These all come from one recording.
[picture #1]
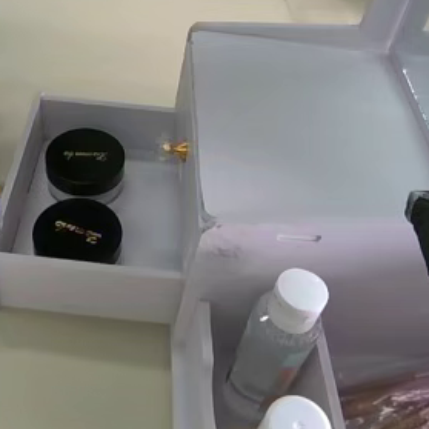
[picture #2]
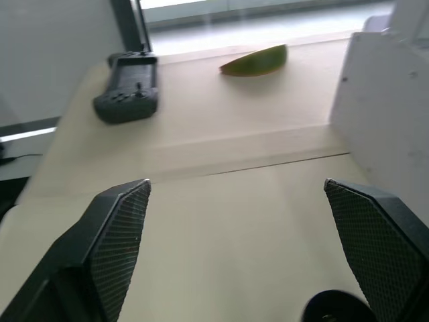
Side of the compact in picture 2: right.
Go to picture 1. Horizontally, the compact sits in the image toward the left.
